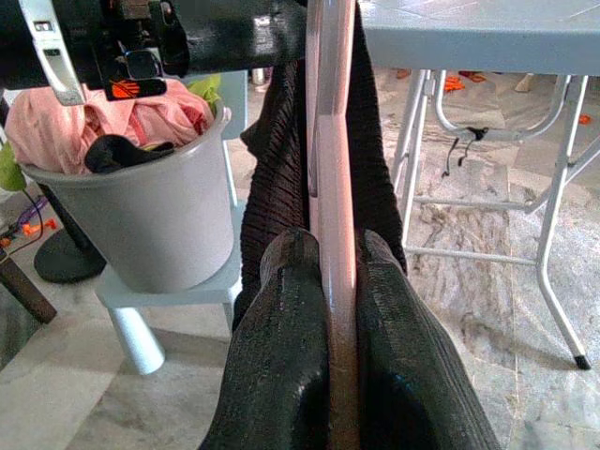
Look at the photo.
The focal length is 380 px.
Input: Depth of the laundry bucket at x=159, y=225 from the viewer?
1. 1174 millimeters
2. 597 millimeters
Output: 2
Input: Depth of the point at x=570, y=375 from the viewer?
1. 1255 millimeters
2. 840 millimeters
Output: 2
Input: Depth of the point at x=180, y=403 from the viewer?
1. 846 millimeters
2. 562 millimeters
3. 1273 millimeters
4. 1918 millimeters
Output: 1
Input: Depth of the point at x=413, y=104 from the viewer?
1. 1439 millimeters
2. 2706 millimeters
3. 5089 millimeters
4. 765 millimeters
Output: 4
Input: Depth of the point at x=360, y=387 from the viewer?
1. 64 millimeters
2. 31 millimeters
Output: 1
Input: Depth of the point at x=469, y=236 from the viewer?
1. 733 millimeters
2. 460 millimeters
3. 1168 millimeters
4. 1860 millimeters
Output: 3
